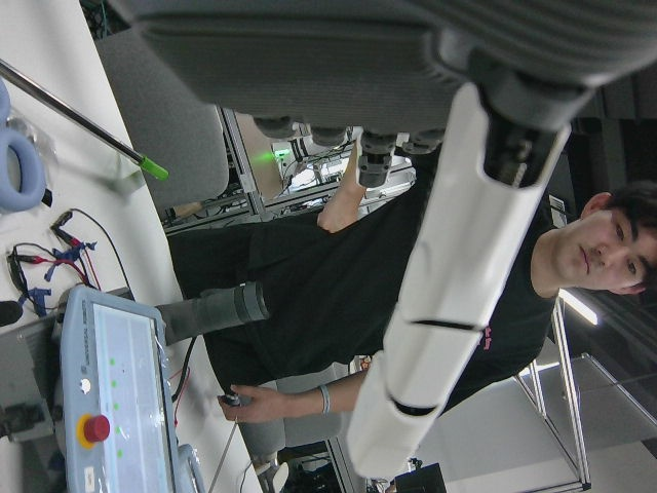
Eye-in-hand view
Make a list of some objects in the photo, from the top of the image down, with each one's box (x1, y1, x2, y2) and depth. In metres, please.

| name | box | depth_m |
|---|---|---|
| gray chair | [96, 29, 228, 218] | 1.225 |
| light blue ring | [0, 78, 10, 126] | 0.535 |
| light blue ring | [0, 128, 46, 212] | 0.534 |
| alligator clip test lead | [50, 211, 82, 246] | 0.696 |
| alligator clip test lead | [14, 254, 52, 264] | 0.622 |
| teach pendant with screen | [54, 287, 204, 493] | 0.566 |

